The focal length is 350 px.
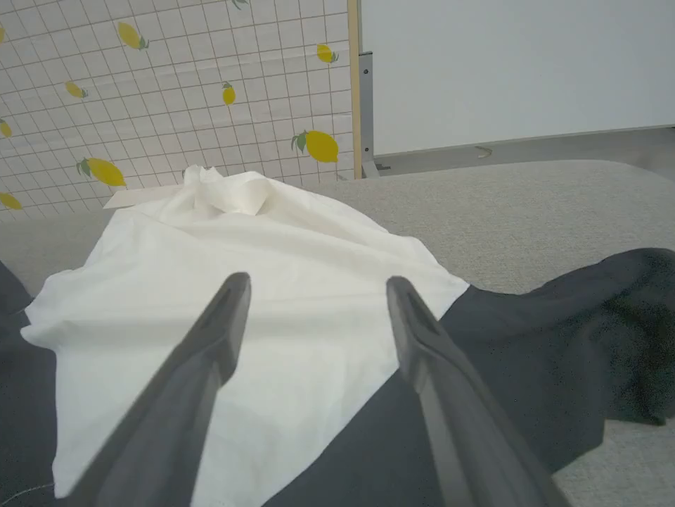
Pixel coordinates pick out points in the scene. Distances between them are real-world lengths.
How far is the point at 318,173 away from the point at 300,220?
62.5 cm

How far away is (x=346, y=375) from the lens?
0.697 feet

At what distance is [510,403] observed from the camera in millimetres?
197

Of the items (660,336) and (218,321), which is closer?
(218,321)

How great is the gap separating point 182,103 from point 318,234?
27.48 inches

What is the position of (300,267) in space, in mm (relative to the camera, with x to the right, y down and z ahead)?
(-31, 12, 287)

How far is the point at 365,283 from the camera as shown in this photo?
27.1 centimetres

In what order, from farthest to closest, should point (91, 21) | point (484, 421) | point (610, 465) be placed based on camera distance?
point (91, 21) > point (610, 465) > point (484, 421)

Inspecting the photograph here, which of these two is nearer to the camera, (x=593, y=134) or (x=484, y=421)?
(x=484, y=421)

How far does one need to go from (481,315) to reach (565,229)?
15.1cm

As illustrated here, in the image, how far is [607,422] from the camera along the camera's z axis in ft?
0.62

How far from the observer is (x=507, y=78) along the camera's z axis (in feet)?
3.27

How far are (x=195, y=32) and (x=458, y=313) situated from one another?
2.591 feet

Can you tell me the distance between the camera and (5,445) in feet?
0.61

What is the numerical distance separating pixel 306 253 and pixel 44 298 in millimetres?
231

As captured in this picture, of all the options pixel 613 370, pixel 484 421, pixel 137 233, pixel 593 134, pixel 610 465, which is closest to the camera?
pixel 484 421

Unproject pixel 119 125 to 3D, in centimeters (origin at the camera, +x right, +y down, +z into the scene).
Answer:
(-54.6, -32.1, 81.1)

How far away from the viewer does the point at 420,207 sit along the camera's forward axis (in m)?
0.36

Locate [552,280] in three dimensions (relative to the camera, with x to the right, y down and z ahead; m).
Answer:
(0.144, 0.018, 0.246)

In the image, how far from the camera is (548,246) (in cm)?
30.0

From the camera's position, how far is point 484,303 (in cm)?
24.1

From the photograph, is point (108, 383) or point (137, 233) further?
point (137, 233)

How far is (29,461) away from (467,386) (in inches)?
9.87
